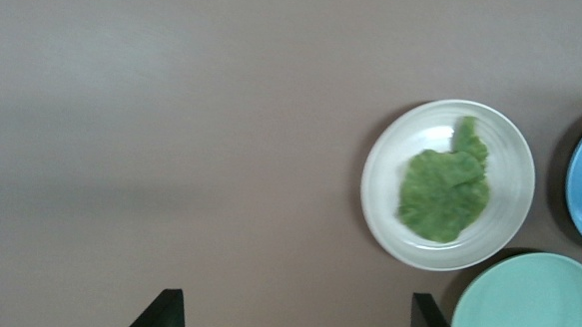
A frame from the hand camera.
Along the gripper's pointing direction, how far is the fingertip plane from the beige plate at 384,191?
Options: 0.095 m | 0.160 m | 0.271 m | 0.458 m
0.271 m
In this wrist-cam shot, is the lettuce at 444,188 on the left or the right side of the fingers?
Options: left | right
right
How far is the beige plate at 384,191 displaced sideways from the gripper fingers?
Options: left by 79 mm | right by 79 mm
right by 79 mm
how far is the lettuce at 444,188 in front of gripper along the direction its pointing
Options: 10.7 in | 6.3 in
10.7 in
